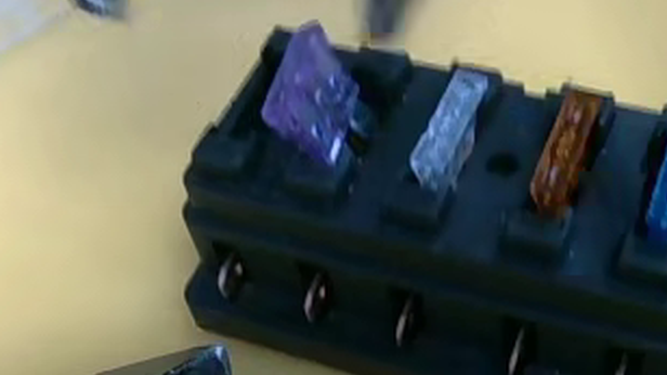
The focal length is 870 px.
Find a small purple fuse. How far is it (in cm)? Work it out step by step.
Position in the image: (312, 105)
Endpoints: (275, 75), (359, 109)
Apparent span = sqrt((359 - 275)^2 + (109 - 75)^2) = 91 px
Physical span ≈ 1.4 cm
Distance = focal length * physical span / apparent span = 870 * 1.4 / 91 = 13.4 cm
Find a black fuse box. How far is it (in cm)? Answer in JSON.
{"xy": [577, 330], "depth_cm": 12.2}
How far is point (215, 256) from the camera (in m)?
0.140
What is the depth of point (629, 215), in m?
0.125
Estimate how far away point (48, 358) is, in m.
0.147
